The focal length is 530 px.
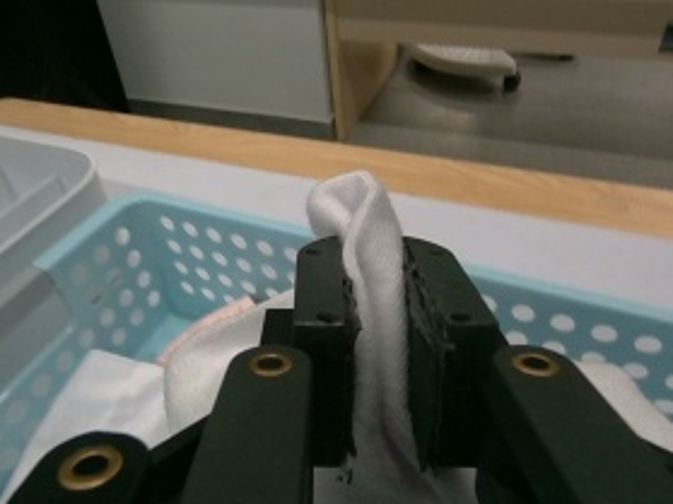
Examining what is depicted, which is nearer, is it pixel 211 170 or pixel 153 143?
pixel 211 170

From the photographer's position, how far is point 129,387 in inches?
9.77

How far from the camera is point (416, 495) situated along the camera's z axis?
0.311 feet

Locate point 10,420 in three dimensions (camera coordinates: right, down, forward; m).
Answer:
(-0.145, 0.075, 0.228)

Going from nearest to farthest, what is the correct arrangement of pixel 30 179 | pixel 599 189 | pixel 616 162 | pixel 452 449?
pixel 452 449 < pixel 30 179 < pixel 599 189 < pixel 616 162

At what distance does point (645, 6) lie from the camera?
3.681 feet

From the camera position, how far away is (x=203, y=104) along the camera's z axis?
1.692 metres

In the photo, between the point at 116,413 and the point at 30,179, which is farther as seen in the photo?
the point at 30,179

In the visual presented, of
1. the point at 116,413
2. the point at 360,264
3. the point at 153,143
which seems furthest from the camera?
the point at 153,143

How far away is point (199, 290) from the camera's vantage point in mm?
299

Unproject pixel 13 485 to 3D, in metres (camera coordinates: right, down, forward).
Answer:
(-0.145, 0.105, 0.230)

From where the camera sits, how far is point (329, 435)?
0.080 meters

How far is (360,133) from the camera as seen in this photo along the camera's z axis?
1.641 metres

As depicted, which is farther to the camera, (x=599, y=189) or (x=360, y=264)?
(x=599, y=189)

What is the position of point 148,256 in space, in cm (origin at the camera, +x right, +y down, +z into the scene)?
(-10.4, 0.3, 28.7)

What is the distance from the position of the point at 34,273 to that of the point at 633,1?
1.299 meters

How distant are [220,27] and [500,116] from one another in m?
0.889

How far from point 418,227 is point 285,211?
0.099m

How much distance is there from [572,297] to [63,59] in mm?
1625

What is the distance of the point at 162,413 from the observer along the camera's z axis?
241 mm

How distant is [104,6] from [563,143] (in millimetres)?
1432

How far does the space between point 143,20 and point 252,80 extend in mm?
380

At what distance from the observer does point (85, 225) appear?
25.5 cm
